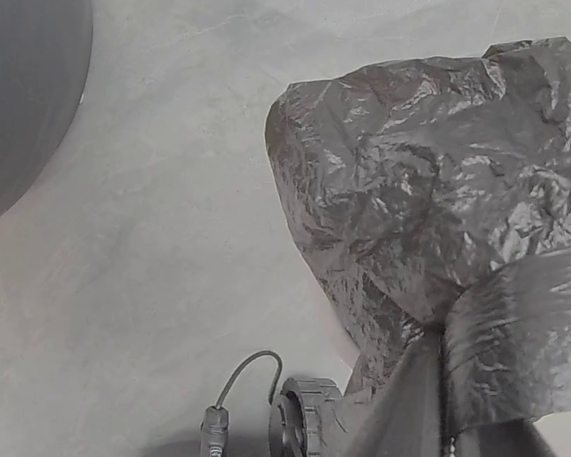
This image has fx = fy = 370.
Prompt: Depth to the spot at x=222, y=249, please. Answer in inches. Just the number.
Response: 16.9

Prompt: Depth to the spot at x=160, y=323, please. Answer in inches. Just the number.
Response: 18.0

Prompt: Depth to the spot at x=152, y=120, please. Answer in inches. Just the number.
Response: 14.6

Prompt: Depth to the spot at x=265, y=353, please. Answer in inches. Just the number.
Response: 19.2

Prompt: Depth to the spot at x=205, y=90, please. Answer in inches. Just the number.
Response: 14.3

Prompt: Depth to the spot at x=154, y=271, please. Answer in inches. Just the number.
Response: 17.0

